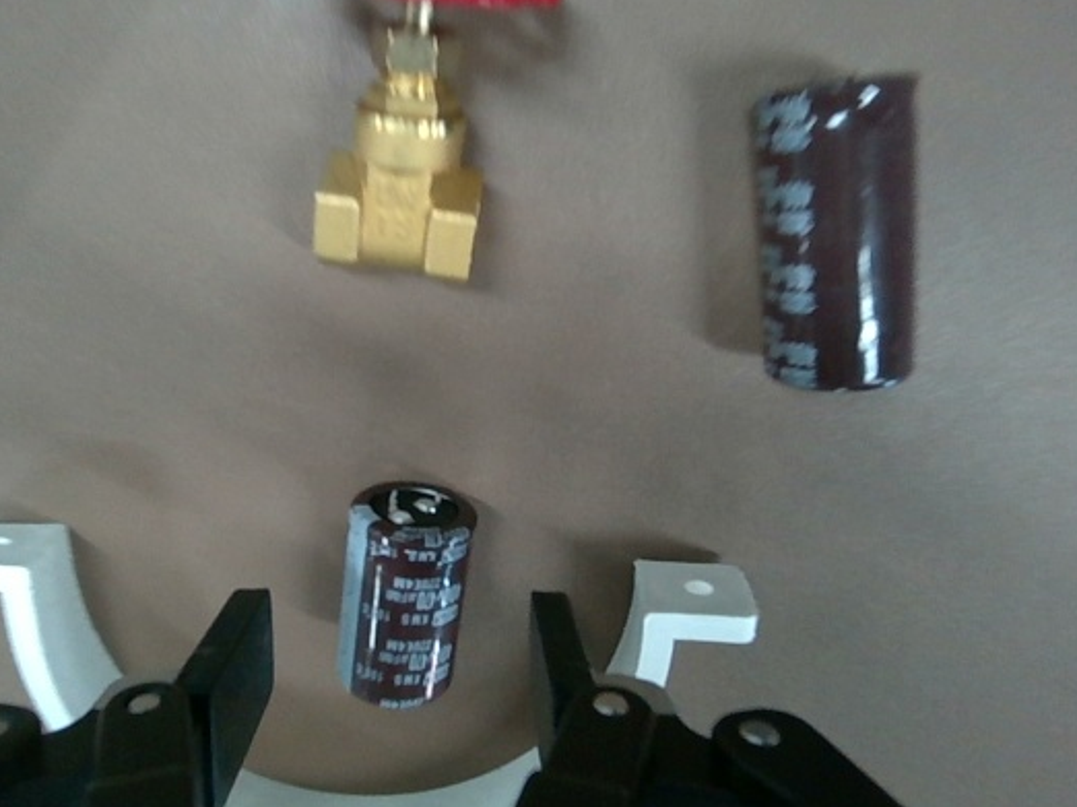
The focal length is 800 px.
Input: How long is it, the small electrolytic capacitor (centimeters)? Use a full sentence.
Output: Judging from the image, the small electrolytic capacitor is about 5.3 cm long.
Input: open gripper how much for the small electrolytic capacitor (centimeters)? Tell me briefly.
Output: The small electrolytic capacitor is roughly 2.8 cm across.
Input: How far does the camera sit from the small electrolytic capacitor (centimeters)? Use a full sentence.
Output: The camera depth at the small electrolytic capacitor is 18.2 cm.
